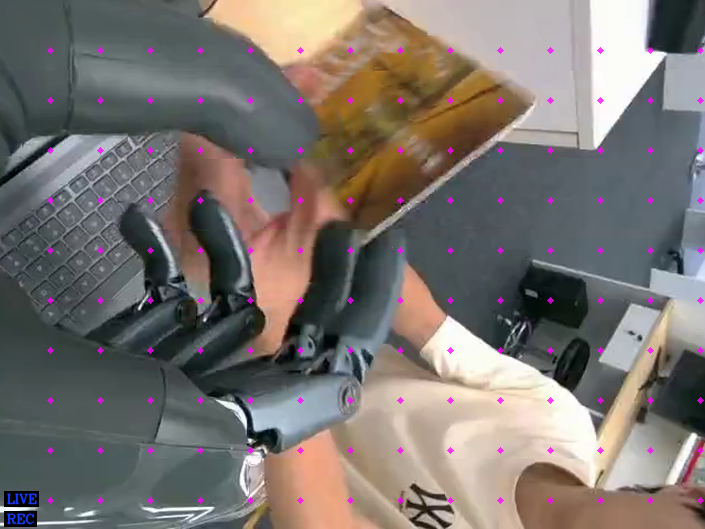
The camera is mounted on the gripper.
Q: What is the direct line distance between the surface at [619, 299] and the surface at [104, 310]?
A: 3270 mm or so.
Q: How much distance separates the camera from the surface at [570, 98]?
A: Close to 499 mm.
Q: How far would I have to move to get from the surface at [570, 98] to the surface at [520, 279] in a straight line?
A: It comes to 2742 mm.
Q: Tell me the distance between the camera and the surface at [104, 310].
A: 449 mm, roughly.
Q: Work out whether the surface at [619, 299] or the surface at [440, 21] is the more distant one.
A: I think the surface at [619, 299].
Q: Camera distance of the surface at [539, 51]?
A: Depth: 485 mm.
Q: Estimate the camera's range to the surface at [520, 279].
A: Roughly 3097 mm.
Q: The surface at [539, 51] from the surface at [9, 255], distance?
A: I get 523 mm.
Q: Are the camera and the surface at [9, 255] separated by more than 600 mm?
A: No.
